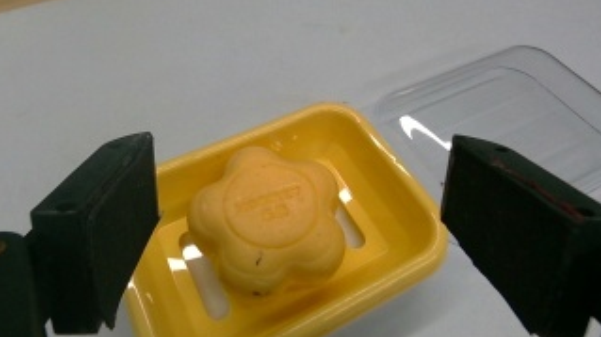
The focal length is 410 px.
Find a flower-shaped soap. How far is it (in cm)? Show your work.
Location: (264, 226)
Opposite edges: (191, 230), (335, 209)
Size in pixels = sqrt((335 - 191)^2 + (230 - 209)^2) = 146 px
Real size: about 5.8 cm
Distance = focal length * real size / size in pixels = 410 * 5.8 / 146 = 16.3 cm
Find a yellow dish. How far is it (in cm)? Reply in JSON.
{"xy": [196, 320], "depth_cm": 17.2}
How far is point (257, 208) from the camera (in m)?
0.160
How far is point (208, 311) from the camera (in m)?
0.174
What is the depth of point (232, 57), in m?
0.277
